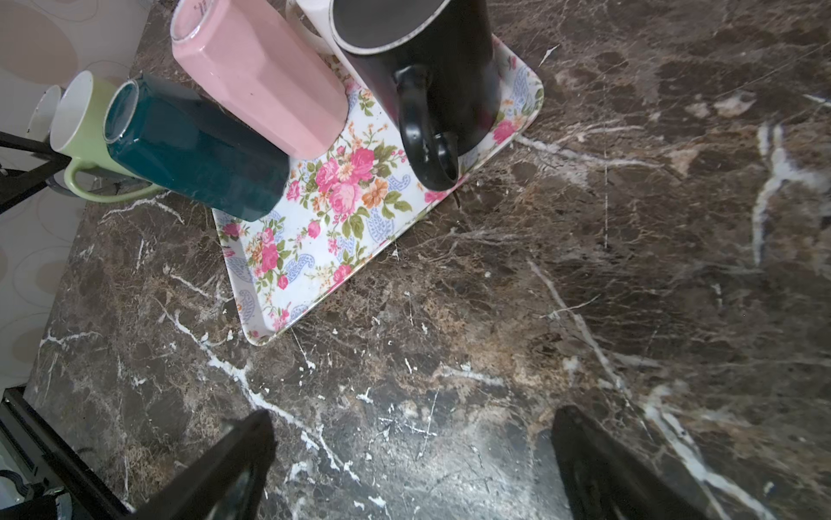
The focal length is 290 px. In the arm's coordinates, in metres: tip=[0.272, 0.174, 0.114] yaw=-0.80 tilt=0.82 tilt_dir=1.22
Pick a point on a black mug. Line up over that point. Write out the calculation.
Black mug: at (417, 47)
Going straight down, the gripper lands at: (480, 379)
Error right in the image ≈ 0.001 m
Error up in the image ≈ 0.147 m
Image right, in the arm's axes = (cos(yaw), sin(yaw)) = (cos(-0.80), sin(-0.80)) = (0.697, -0.717)
Image up, in the arm's axes = (-sin(yaw), cos(yaw)) = (0.717, 0.697)
Move = error right * image right + error up * image up = 0.001 * (0.697, -0.717) + 0.147 * (0.717, 0.697) = (0.106, 0.102) m
Goal = tip + move = (0.272, 0.174) + (0.106, 0.102) = (0.378, 0.276) m
Distance to move = sqrt(0.106^2 + 0.102^2) = 0.147 m
Lined up to begin with (within 0.02 m)? 0.147 >= 0.02, so no
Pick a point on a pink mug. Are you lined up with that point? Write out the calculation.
Pink mug: at (240, 51)
Going straight down, the gripper lands at: (480, 379)
Error right in the image ≈ -0.123 m
Error up in the image ≈ 0.196 m
Image right, in the arm's axes = (cos(yaw), sin(yaw)) = (cos(-0.80), sin(-0.80)) = (0.697, -0.717)
Image up, in the arm's axes = (-sin(yaw), cos(yaw)) = (0.717, 0.697)
Move = error right * image right + error up * image up = -0.123 * (0.697, -0.717) + 0.196 * (0.717, 0.697) = (0.055, 0.225) m
Goal = tip + move = (0.272, 0.174) + (0.055, 0.225) = (0.327, 0.399) m
Distance to move = sqrt(0.055^2 + 0.225^2) = 0.232 m
Lined up (within 0.02 m)? 0.232 >= 0.02, so no
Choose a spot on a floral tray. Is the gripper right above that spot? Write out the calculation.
Floral tray: at (353, 201)
Going straight down, the gripper lands at: (480, 379)
Error right in the image ≈ -0.100 m
Error up in the image ≈ 0.131 m
Image right, in the arm's axes = (cos(yaw), sin(yaw)) = (cos(-0.80), sin(-0.80)) = (0.697, -0.717)
Image up, in the arm's axes = (-sin(yaw), cos(yaw)) = (0.717, 0.697)
Move = error right * image right + error up * image up = -0.100 * (0.697, -0.717) + 0.131 * (0.717, 0.697) = (0.024, 0.163) m
Goal = tip + move = (0.272, 0.174) + (0.024, 0.163) = (0.296, 0.337) m
Distance to move = sqrt(0.024^2 + 0.163^2) = 0.165 m
Lined up (within 0.02 m)? 0.165 >= 0.02, so no
